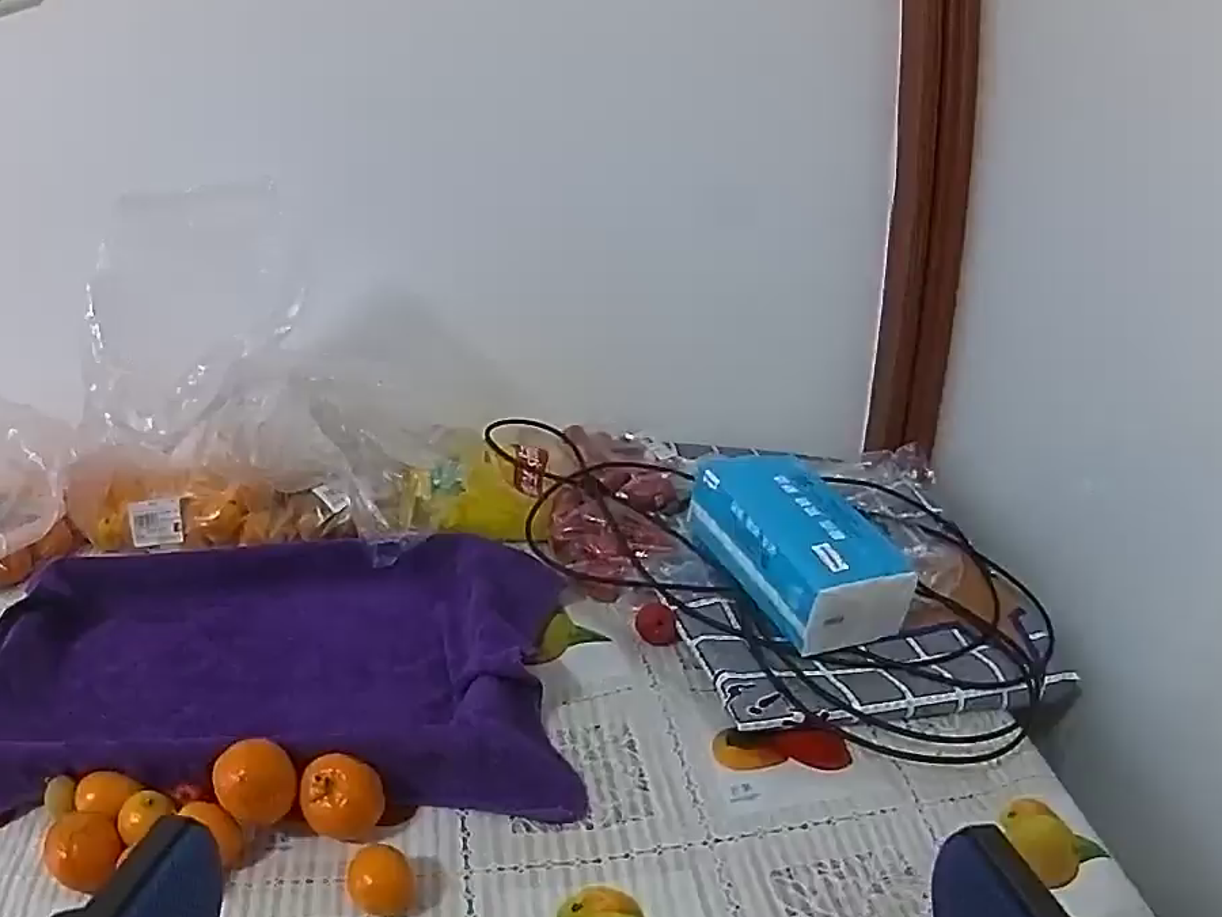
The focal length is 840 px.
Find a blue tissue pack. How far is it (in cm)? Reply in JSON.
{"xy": [815, 567], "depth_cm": 49.8}
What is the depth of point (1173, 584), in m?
0.43
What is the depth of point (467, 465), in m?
0.65
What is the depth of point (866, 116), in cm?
62.5
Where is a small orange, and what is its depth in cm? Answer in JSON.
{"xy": [257, 781], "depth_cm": 37.6}
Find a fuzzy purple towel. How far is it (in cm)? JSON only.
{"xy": [376, 652], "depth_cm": 52.6}
